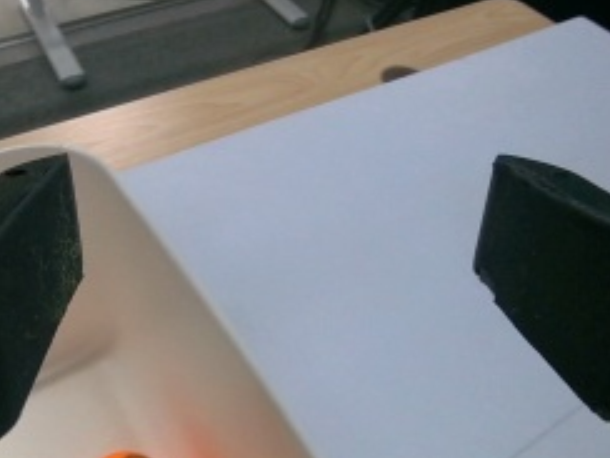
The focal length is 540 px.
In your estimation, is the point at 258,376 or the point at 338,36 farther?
the point at 338,36

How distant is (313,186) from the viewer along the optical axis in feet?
1.392

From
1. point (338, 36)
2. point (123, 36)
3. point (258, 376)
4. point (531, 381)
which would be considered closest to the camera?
point (258, 376)

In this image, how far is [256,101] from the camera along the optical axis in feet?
1.705

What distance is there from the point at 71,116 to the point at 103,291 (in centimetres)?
134.9

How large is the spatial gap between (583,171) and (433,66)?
0.195 m

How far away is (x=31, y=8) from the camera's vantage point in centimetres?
164.9

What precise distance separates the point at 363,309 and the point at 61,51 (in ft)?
5.086

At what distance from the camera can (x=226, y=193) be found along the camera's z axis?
0.406 meters

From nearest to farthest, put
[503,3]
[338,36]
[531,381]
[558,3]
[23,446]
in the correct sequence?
[23,446] < [531,381] < [503,3] < [558,3] < [338,36]

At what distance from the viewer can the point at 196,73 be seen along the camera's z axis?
1.675m

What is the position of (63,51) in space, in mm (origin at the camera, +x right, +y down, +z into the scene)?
(-728, -537, 1570)

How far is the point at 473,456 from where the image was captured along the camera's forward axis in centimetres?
30.7

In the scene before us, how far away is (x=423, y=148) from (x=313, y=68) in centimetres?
16.3

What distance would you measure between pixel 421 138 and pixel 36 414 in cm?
36.6

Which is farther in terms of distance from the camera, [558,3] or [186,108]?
[558,3]

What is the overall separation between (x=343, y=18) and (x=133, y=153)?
5.684 ft

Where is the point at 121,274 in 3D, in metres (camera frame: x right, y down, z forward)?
(-0.085, 0.021, 0.242)

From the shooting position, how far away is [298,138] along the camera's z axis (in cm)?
45.9

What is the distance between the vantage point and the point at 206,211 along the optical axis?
1.284 ft

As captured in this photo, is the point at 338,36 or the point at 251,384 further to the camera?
the point at 338,36

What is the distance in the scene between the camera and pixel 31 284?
0.082 meters

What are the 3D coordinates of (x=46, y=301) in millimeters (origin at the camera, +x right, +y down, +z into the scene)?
(-44, 12, 88)
